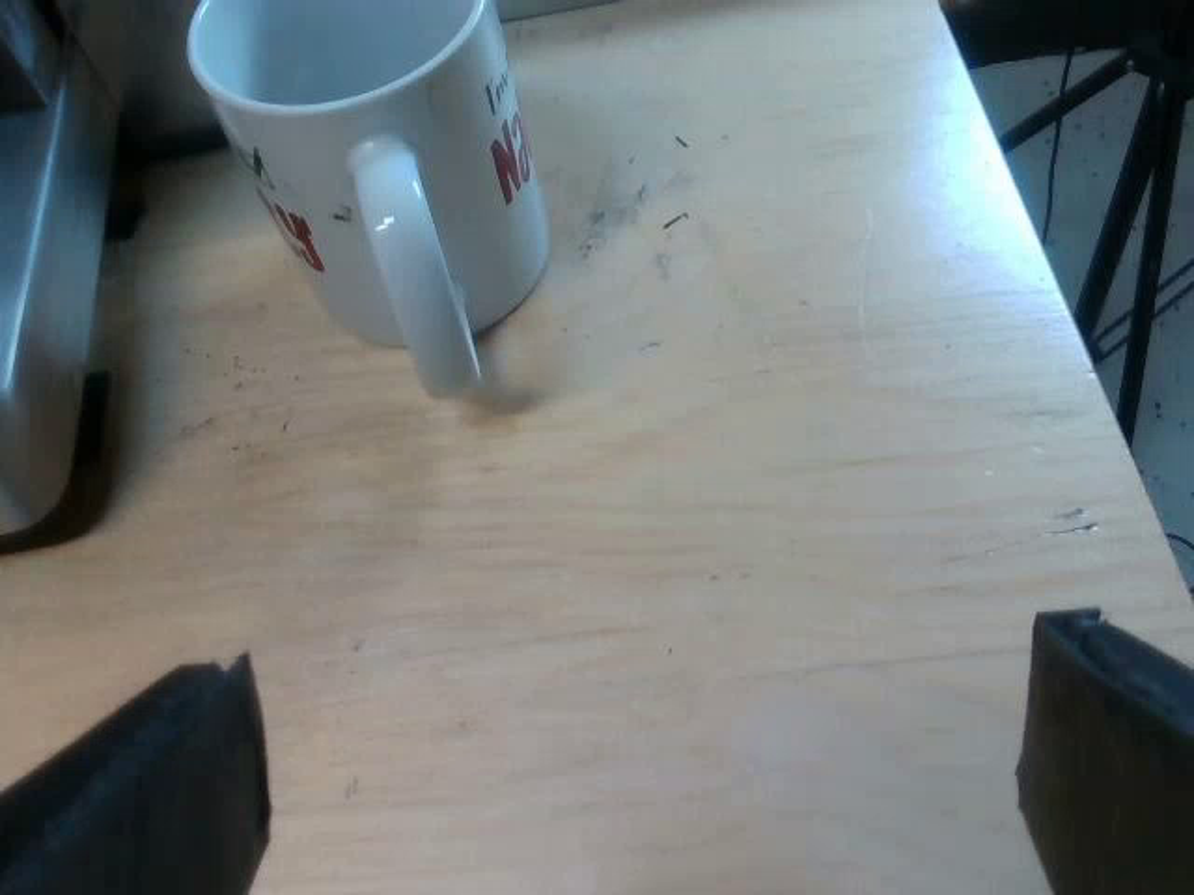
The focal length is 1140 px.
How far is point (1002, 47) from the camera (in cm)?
147.3
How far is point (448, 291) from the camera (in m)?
0.291
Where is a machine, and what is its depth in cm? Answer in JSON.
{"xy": [38, 280], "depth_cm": 33.2}
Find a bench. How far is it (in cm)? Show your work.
Location: (747, 467)
Endpoints: (107, 447), (1124, 447)
Span in pixels = 1124 - 107 = 1017 px
Physical span ~ 29.8 cm
Depth = focal length * physical span / span in pixels = 1140 * 29.8 / 1017 = 33.4 cm
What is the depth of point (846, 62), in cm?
40.8
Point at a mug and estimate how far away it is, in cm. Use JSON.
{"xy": [374, 168], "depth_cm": 28.5}
